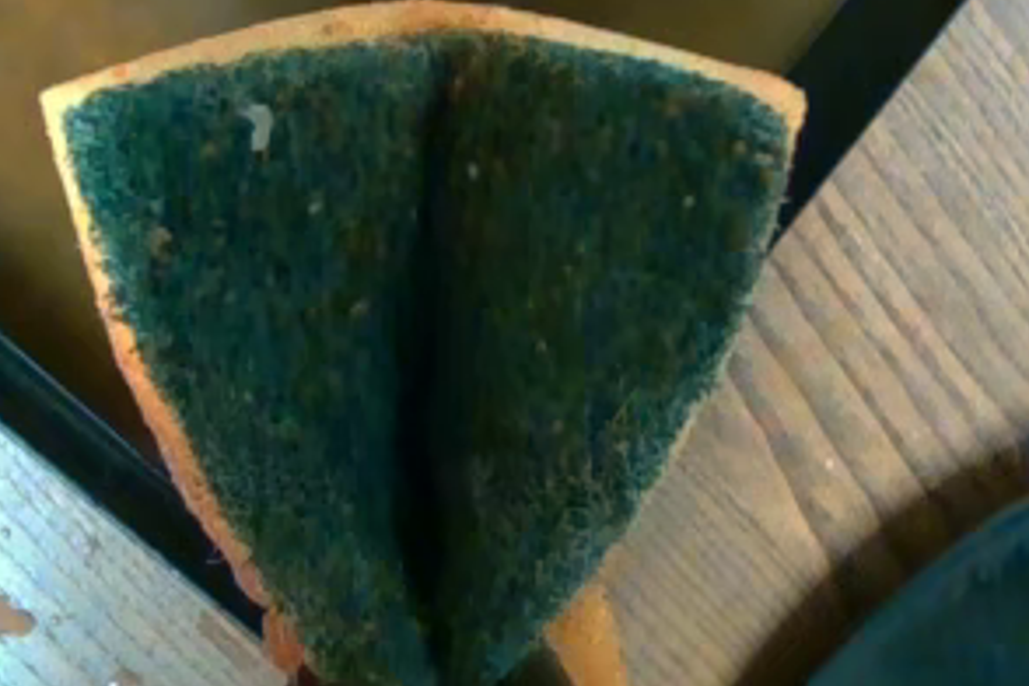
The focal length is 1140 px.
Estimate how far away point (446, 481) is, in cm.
7.7
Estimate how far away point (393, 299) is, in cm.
7.7
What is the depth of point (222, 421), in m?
0.072
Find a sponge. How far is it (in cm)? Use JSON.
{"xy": [421, 197], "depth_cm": 7.9}
